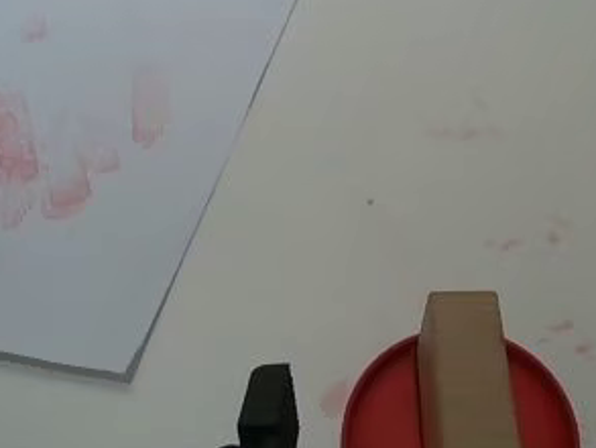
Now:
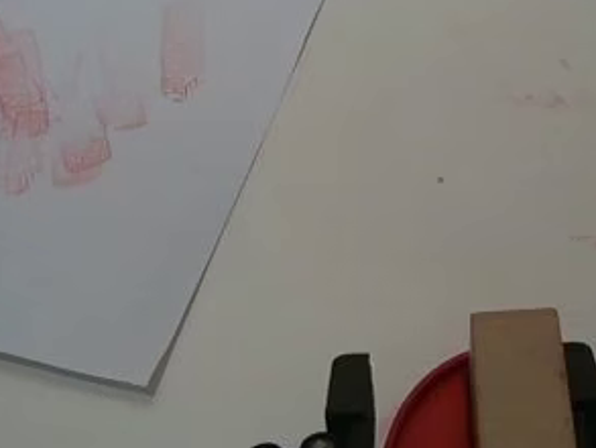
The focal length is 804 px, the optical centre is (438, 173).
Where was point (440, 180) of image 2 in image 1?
[371, 201]
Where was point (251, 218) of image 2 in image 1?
[210, 239]
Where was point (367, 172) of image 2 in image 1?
[309, 197]
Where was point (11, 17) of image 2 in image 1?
[3, 83]
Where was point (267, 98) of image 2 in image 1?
[224, 141]
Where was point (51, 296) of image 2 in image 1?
[42, 309]
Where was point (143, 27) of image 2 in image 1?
[117, 87]
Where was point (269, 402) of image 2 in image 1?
[227, 386]
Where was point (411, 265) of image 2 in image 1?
[347, 271]
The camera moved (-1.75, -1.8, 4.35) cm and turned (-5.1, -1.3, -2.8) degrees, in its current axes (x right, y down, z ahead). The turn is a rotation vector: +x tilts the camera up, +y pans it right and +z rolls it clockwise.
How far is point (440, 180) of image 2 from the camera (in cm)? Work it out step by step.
Same point in image 1: (371, 201)
Lens distortion: small
Corrected for the turn = (371, 201) rotated by (5.1, 1.3, 2.8) degrees = (390, 127)
Shift in y = 127 - 180 = -53 px
Pixels from centre = 127 - 173 = -46 px
Depth = (focal length * move down - pixels from centre * move ahead) / shift = (804 * (-1.8) - (-46) * 4.35) / (-53) = (-1447.2 - (-200.1)) / (-53) = -1247.1 / (-53) = 23.5 cm
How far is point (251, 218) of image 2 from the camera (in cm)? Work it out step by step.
Same point in image 1: (210, 239)
Lens distortion: small
Corrected for the turn = (210, 239) rotated by (5.1, 1.3, 2.8) degrees = (229, 156)
Shift in y = 156 - 218 = -62 px
Pixels from centre = 156 - 173 = -17 px
Depth = (focal length * move down - pixels from centre * move ahead) / shift = (804 * (-1.8) - (-17) * 4.35) / (-62) = (-1447.2 - (-73.95)) / (-62) = -1373.25 / (-62) = 22.1 cm
